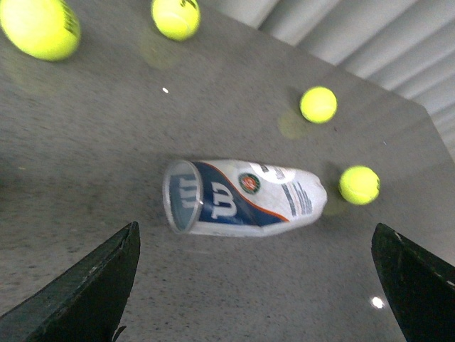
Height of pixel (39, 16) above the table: 5.6 centimetres
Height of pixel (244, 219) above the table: 6.1 centimetres
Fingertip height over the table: 20.7 centimetres
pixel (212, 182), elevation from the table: 6.9 centimetres
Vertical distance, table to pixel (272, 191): 6.4 centimetres
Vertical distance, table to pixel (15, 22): 4.2 centimetres
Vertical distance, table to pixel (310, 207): 6.2 centimetres
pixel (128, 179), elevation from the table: 0.0 centimetres
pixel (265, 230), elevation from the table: 5.2 centimetres
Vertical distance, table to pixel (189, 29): 3.5 centimetres
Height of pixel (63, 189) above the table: 0.0 centimetres
